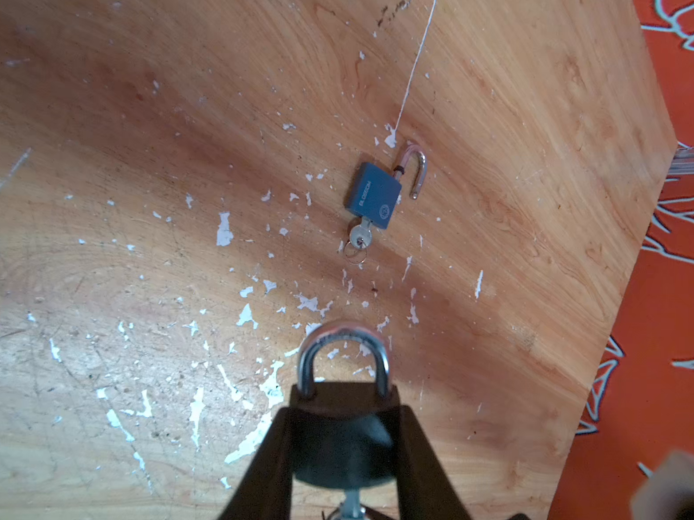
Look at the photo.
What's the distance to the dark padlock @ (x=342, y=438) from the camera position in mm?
83 mm
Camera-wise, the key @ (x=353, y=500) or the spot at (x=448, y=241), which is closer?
The key @ (x=353, y=500)
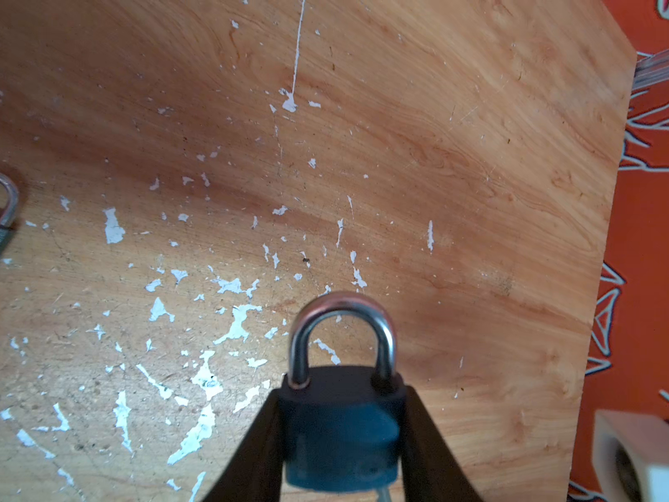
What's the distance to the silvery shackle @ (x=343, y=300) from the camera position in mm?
77 mm
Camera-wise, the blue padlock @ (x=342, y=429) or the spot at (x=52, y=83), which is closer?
The blue padlock @ (x=342, y=429)
